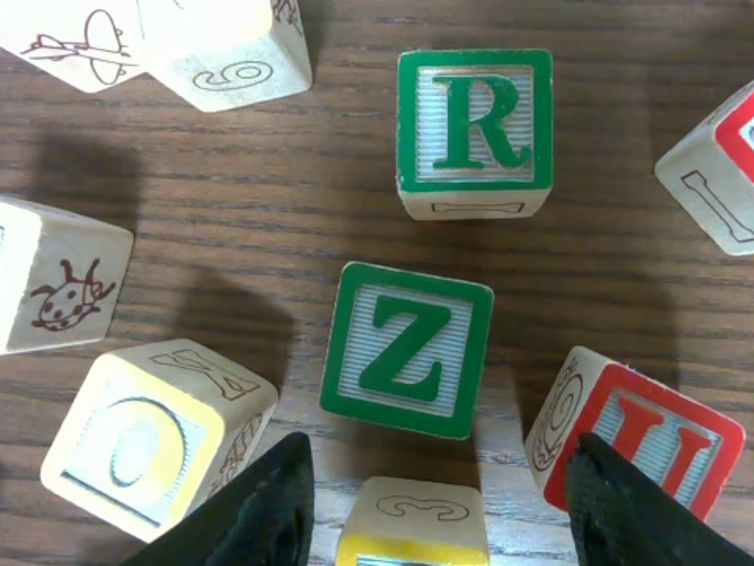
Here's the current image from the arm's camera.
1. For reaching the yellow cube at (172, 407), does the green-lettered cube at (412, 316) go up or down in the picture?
down
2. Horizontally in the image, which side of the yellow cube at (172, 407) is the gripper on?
right
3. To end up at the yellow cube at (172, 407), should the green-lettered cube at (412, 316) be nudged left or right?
left
